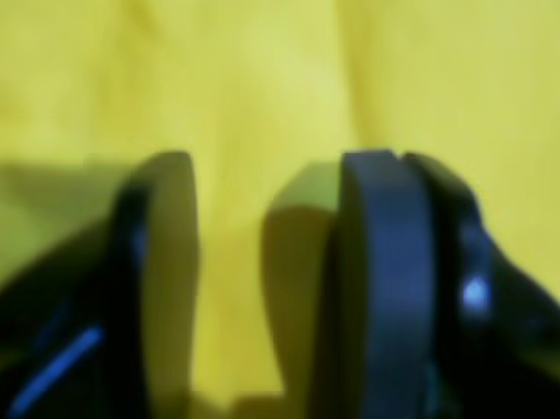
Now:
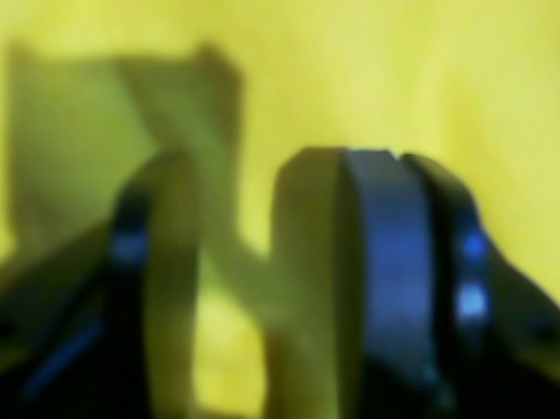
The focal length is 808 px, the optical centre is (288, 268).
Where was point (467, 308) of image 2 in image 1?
on the gripper
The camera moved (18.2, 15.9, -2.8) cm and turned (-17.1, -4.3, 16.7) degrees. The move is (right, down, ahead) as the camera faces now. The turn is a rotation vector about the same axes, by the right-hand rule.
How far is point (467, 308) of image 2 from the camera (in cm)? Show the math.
Match in image 1: it moves with the camera, so can't triangulate
Depth ~ 8.7 cm
